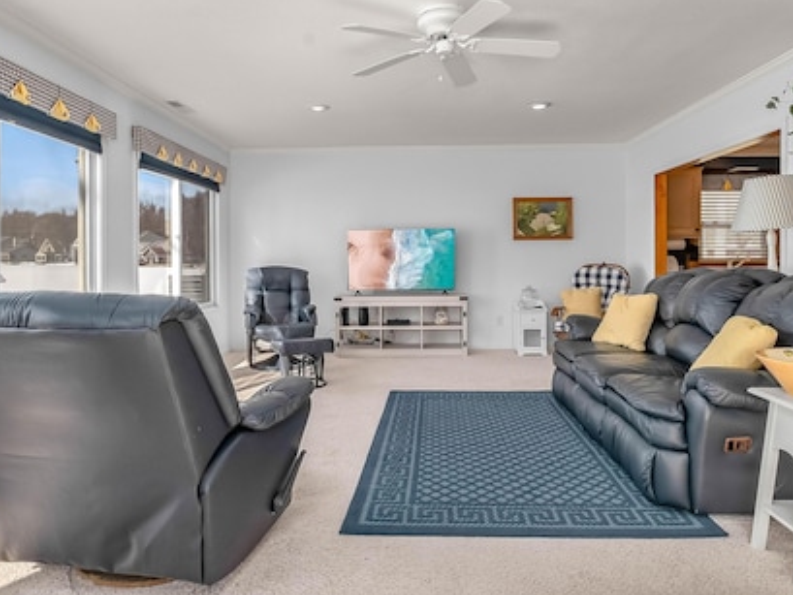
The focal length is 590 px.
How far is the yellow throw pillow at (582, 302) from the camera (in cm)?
600.4
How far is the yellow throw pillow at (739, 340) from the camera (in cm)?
258.4
